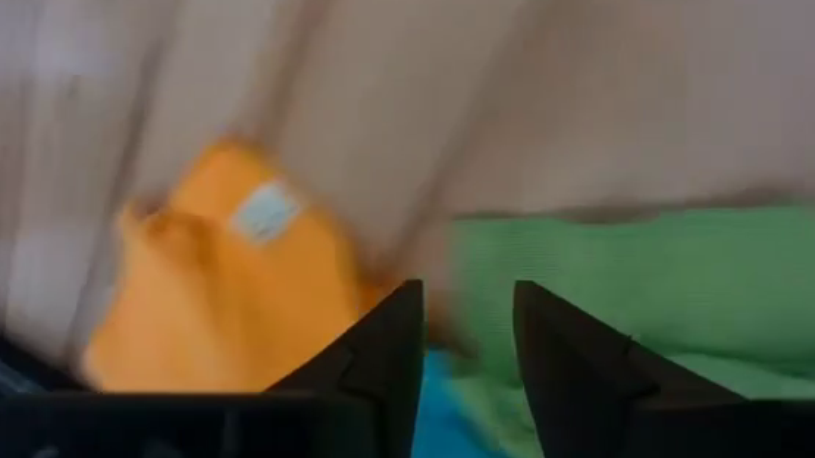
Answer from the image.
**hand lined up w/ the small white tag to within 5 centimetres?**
No.

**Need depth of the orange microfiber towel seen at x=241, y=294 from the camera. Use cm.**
22.4

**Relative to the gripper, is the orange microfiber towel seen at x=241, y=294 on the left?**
Yes.

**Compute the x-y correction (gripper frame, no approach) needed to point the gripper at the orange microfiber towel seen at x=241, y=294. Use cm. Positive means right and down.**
(-10.1, 5.1)

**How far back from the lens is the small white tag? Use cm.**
22.1

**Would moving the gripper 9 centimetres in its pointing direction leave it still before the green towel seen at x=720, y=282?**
No.

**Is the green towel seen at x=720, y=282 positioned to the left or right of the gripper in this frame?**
right

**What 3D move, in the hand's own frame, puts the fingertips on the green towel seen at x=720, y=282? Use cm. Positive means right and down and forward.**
(10.1, 2.8, 6.8)

